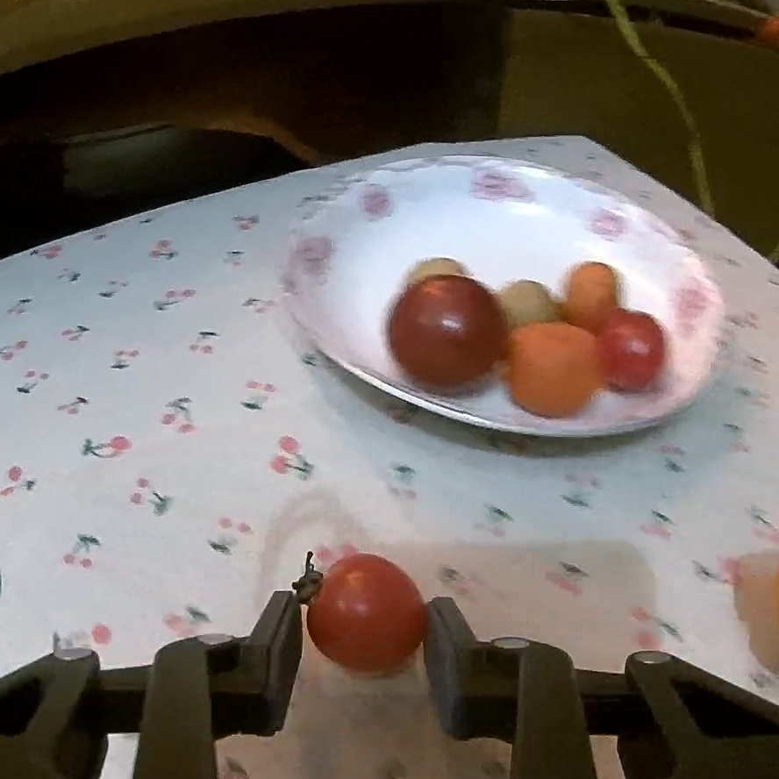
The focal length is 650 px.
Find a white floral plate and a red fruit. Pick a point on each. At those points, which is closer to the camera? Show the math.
White floral plate: pixel (497, 218), depth ≈ 30.3 cm
Red fruit: pixel (367, 612), depth ≈ 14.1 cm
Comparison: 14.1 < 30.3
Closer: red fruit
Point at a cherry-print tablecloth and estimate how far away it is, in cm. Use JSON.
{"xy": [25, 410], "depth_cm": 23.6}
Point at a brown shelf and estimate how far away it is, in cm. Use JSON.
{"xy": [148, 25], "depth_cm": 25.1}
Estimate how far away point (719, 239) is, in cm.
33.1
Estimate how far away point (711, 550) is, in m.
0.199
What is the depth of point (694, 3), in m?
0.375
